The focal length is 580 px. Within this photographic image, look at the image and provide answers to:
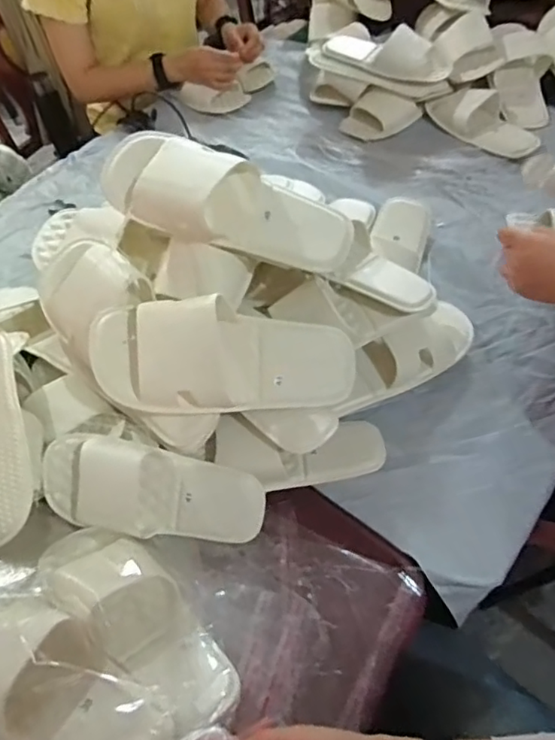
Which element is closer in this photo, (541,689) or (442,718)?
(442,718)

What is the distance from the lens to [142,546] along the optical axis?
23.33 inches

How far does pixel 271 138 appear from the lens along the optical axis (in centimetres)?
101.0

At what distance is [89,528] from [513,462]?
0.468 metres

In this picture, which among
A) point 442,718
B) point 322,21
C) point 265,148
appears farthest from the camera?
point 322,21

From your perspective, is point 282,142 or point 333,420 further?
point 282,142

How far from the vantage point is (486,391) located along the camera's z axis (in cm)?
69.9

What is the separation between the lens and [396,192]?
0.920 meters

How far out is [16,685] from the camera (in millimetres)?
461

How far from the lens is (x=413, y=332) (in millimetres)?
687

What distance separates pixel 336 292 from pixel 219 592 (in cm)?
36.1

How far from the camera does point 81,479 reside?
0.592 m

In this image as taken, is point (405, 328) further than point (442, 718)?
Yes

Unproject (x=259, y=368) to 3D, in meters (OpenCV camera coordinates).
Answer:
(-0.018, -0.002, 0.608)

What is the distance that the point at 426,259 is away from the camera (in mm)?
828

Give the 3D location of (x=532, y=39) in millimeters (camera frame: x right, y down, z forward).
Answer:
(440, -570, 1002)

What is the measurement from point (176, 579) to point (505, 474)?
1.218 ft

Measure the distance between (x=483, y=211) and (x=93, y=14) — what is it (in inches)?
31.11

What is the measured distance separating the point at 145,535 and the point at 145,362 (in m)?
0.186

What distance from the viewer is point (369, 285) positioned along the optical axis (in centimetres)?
68.5

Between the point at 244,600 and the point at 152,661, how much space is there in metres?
0.102

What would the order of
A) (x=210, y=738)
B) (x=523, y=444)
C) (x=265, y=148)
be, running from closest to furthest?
(x=210, y=738)
(x=523, y=444)
(x=265, y=148)

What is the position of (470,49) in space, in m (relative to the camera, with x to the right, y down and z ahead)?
(0.323, -0.537, 0.974)
